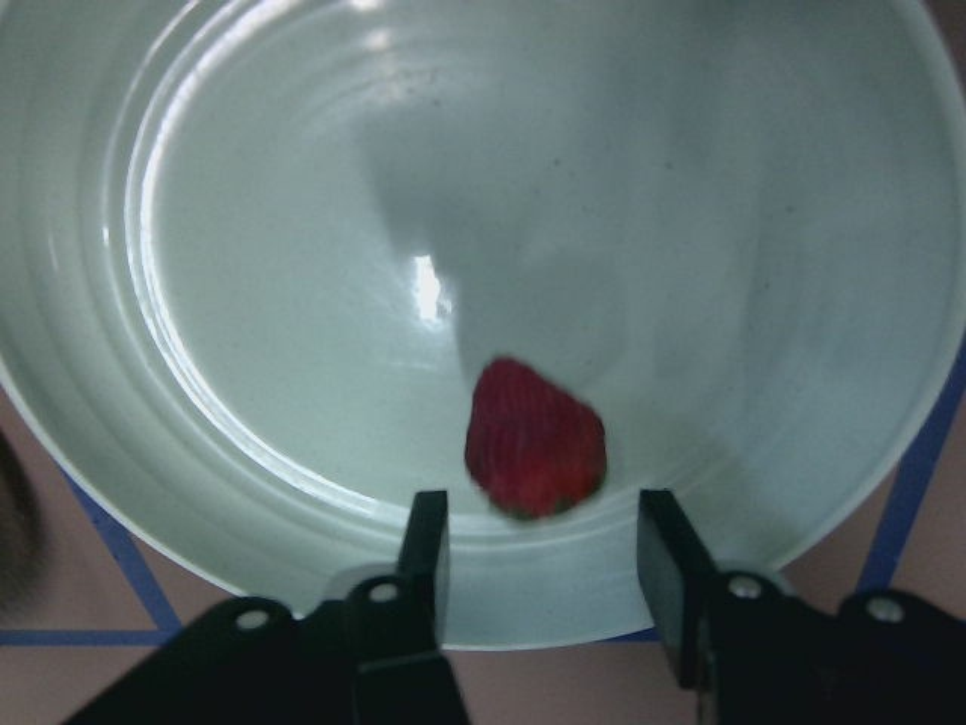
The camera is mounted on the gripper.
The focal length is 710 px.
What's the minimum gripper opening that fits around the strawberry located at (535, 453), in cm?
3.2 cm

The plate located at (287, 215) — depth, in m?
0.147 m

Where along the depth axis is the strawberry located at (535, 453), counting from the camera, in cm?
15.2 cm

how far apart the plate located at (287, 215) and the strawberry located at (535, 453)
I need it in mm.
72 mm

